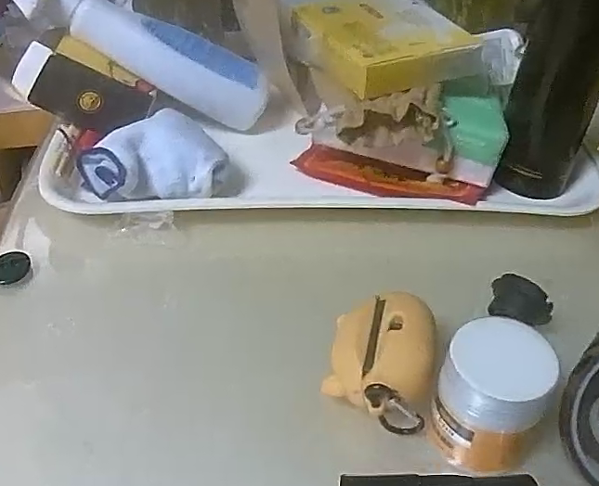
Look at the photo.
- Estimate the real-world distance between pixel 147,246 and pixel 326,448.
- 193 mm
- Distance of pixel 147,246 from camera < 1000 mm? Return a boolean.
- True
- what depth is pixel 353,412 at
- 351 mm
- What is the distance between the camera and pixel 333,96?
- 466 mm
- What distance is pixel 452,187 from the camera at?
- 491 mm
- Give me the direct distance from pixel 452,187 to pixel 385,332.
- 188 mm
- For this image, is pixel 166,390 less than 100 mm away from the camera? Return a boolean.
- False
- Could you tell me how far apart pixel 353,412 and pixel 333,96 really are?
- 220 mm
